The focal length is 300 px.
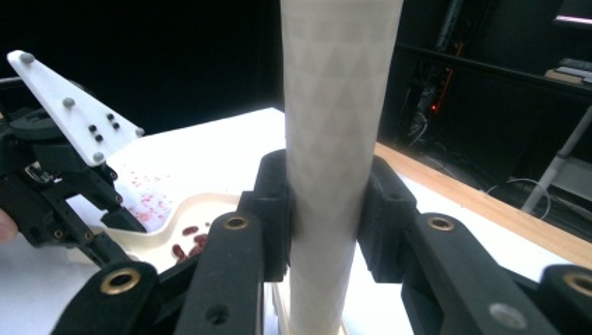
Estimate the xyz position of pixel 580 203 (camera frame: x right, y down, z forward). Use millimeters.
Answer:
(1241, 157, 1315)

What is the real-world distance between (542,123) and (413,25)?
2.568ft

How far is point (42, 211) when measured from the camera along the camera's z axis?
8.01 inches

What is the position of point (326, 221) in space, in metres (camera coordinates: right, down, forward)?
(0.009, 0.015, 0.085)

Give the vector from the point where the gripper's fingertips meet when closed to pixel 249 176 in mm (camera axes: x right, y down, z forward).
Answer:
(-71, 6, 294)

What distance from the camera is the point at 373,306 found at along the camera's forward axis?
0.257 m

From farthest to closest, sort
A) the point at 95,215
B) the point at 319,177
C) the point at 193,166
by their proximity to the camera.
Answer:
1. the point at 193,166
2. the point at 95,215
3. the point at 319,177

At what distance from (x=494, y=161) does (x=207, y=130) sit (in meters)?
1.620

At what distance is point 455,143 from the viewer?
181.3 centimetres

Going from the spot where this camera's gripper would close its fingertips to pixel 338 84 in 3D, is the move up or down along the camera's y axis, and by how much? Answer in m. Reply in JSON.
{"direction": "up", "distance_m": 0.024}

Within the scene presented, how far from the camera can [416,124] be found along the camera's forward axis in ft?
5.999

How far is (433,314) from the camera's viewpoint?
0.218 ft

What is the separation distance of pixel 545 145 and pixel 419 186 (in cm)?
134.2

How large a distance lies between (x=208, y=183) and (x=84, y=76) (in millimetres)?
824

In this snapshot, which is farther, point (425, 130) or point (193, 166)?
point (425, 130)

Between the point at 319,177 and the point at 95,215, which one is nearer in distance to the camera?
the point at 319,177

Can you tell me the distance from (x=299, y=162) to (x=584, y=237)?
1.948 meters

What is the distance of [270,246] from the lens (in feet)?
0.260

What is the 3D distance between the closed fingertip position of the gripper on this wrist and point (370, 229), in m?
0.034

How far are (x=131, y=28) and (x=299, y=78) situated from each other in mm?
1112

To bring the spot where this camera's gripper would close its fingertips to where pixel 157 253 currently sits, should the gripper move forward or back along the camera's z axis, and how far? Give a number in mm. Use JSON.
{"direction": "forward", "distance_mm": 174}

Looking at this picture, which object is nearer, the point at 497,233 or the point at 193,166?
the point at 497,233

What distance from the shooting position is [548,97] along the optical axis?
132.6 centimetres

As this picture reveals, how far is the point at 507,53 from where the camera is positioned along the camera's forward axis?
154.3cm

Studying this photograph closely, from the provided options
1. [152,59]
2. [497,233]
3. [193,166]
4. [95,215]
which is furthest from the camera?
[152,59]

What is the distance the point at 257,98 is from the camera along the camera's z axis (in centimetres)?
144.2

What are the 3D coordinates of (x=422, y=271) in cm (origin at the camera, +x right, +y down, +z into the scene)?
(2.9, 2.4, 6.9)
